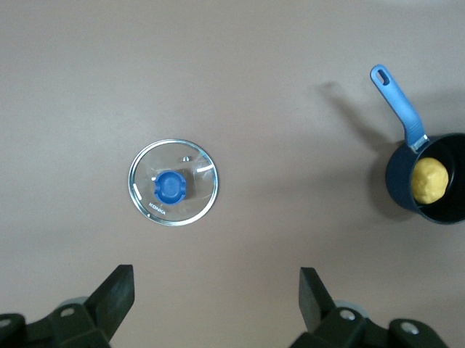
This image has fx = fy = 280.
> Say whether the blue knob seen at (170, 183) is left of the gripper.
Yes.
